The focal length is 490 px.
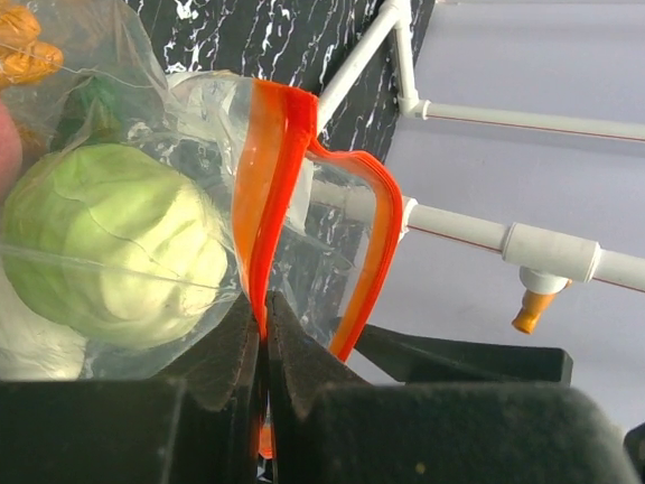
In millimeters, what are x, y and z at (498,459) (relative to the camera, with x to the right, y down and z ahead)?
(11, 14, 32)

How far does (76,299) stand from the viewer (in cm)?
17.3

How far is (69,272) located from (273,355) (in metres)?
0.116

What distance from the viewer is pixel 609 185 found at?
0.774m

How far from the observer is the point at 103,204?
6.85 inches

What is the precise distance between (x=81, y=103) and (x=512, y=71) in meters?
0.830

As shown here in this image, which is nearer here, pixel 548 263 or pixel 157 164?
pixel 157 164

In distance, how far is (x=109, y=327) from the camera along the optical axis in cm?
17.7

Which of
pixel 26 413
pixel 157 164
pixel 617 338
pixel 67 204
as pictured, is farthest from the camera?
pixel 617 338

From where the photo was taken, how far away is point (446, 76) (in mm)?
913

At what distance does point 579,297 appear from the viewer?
0.760 meters

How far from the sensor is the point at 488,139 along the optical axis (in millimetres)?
858

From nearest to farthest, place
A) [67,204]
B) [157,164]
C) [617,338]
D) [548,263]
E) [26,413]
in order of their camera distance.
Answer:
[26,413], [67,204], [157,164], [548,263], [617,338]

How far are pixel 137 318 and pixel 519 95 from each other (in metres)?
0.843

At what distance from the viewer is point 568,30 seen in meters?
0.857

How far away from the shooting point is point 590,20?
84.5 centimetres

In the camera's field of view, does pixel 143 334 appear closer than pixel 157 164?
Yes

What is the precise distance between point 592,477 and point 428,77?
960mm

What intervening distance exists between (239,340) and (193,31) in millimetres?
372

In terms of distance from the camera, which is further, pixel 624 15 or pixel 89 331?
pixel 624 15

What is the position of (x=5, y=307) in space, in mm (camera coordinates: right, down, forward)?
(-131, 27, 185)

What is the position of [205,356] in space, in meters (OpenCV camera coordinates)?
(-0.022, 0.022, 0.090)

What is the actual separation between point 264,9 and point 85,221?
1.244 ft
